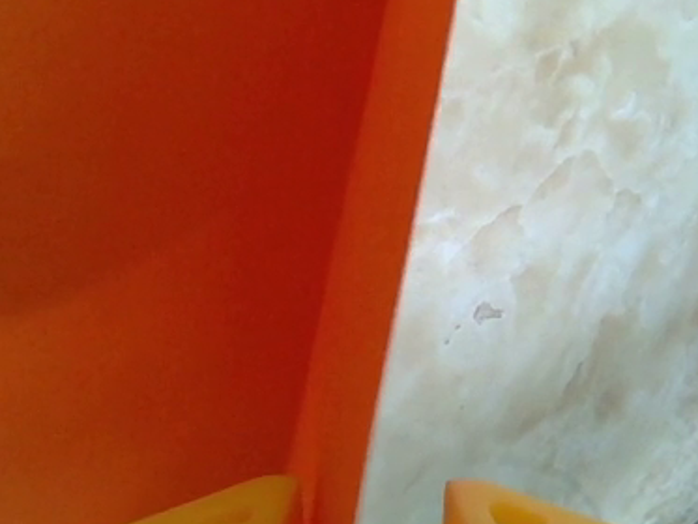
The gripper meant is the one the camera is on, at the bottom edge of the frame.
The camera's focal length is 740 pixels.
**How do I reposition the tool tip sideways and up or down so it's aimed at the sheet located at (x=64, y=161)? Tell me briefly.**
I'd say 44 mm left and 37 mm up.

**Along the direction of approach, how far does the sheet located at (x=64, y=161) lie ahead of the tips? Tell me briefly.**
About 29 mm.

